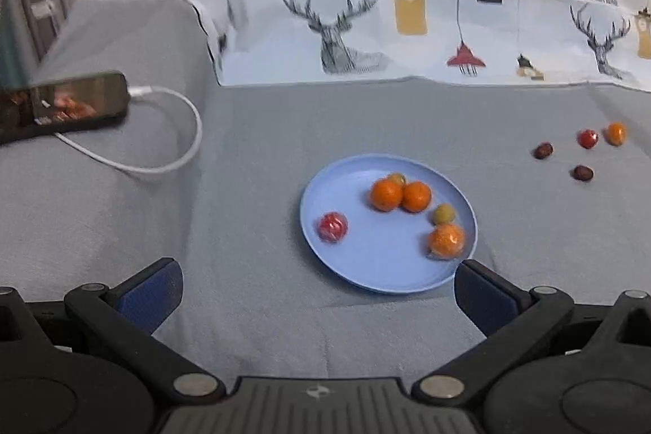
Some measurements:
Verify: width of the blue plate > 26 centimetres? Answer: nope
